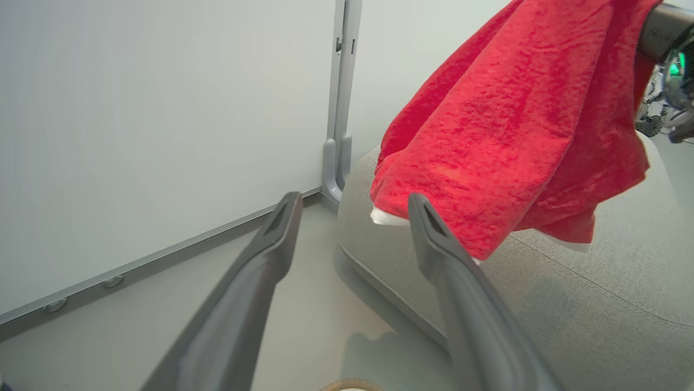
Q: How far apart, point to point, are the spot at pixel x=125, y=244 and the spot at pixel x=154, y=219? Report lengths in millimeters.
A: ~72 millimeters
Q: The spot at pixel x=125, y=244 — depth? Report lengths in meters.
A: ~0.51 meters
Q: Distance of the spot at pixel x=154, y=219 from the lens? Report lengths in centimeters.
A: ~53 centimeters
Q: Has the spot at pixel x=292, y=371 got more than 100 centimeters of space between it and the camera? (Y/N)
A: N
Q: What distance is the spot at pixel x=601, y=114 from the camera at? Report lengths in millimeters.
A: ~146 millimeters
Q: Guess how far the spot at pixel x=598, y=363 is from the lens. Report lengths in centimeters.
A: ~30 centimeters
